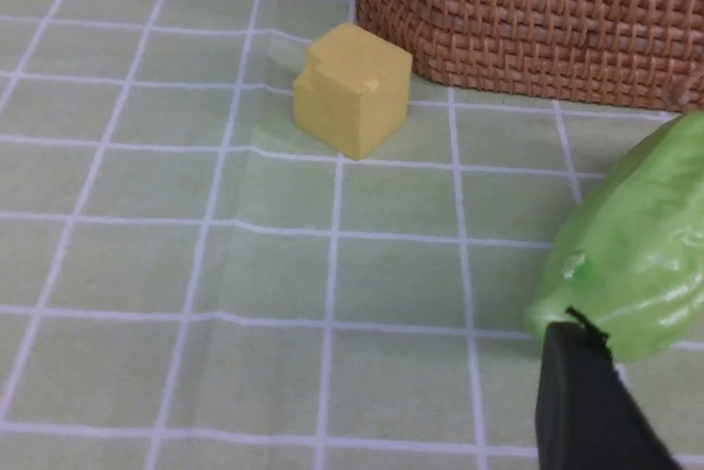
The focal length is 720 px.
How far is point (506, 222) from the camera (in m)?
0.278
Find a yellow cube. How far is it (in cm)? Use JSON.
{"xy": [352, 85], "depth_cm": 27.3}
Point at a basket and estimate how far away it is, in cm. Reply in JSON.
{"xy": [658, 1], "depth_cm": 29.0}
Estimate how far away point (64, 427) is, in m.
0.212
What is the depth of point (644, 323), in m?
0.210
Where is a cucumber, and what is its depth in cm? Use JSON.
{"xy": [651, 242], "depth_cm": 21.8}
